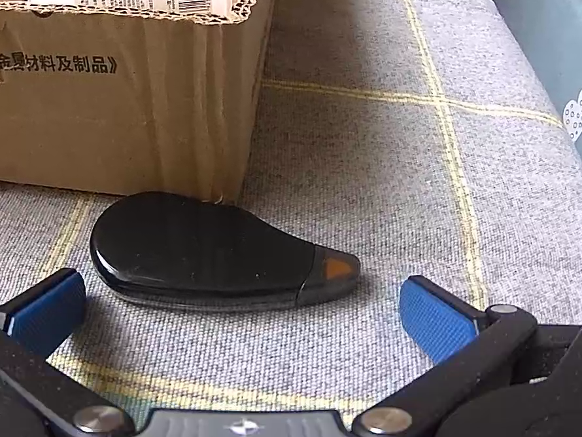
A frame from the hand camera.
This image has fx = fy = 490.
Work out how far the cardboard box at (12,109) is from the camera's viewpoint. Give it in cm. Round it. ~15cm
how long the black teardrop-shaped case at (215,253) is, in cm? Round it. ~9cm
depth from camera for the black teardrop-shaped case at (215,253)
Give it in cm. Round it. ~15cm
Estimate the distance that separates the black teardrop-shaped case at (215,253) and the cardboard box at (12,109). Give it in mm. ~81mm
